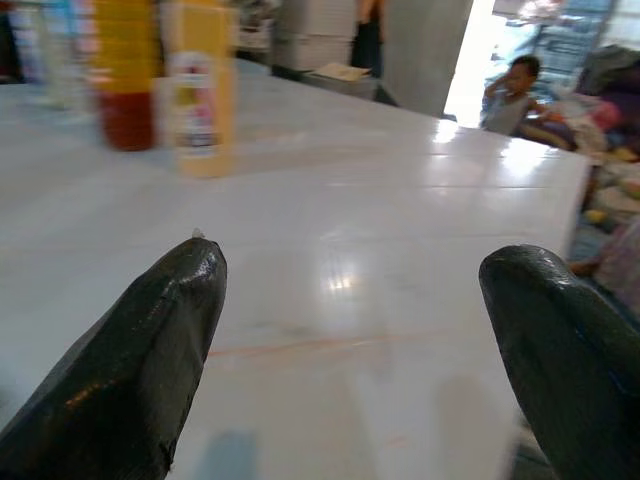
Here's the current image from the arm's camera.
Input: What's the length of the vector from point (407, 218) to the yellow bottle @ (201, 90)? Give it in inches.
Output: 8.5 in
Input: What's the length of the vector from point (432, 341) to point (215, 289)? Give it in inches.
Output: 7.0 in
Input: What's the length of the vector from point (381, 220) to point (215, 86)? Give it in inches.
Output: 7.3 in
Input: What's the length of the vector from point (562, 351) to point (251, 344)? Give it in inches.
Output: 6.7 in
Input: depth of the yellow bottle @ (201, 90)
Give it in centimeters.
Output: 35.2 cm
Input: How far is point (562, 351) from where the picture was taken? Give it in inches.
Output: 2.7 in
